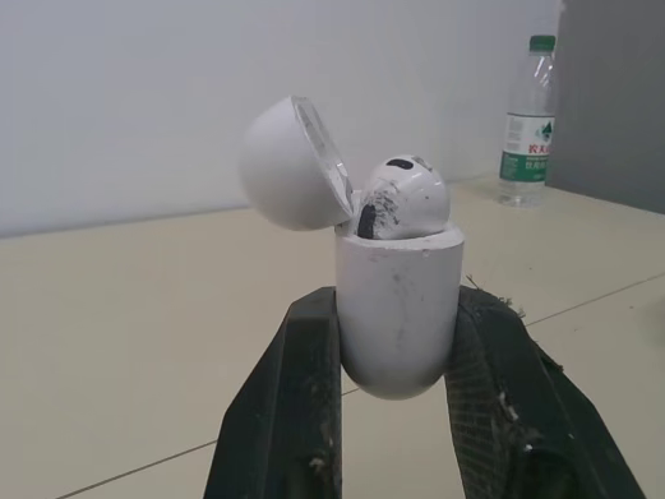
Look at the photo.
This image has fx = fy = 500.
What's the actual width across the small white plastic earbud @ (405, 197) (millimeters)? 14 millimeters.
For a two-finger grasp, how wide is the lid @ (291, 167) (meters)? 0.015 meters.
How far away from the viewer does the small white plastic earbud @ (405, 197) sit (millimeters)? 76 millimeters.
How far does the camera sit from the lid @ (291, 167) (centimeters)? 7.2 centimeters.
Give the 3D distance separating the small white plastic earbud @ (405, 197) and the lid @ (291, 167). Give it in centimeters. 1.8 centimeters.
